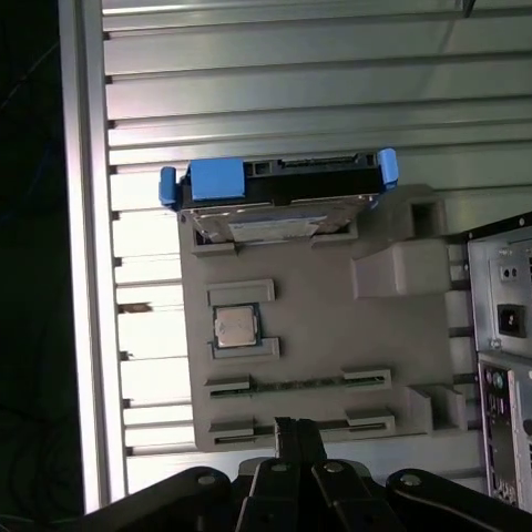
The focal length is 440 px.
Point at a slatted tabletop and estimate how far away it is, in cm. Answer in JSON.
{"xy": [354, 90], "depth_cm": 38.2}
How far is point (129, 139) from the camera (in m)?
0.378
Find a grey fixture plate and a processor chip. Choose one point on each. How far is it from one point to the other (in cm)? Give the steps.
Grey fixture plate: pixel (298, 367), depth ≈ 36.2 cm
Processor chip: pixel (234, 326), depth ≈ 35.5 cm
Difference across the image ≈ 6.3 cm
Depth difference = 36.2 - 35.5 = 0.7 cm
Distance = √(difference across the image² + depth difference²) = √(6.3² + 0.7²) = 6.3 cm
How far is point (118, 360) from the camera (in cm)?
36.9
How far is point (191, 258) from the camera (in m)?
0.365
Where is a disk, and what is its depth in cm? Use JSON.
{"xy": [278, 204], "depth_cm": 22.0}
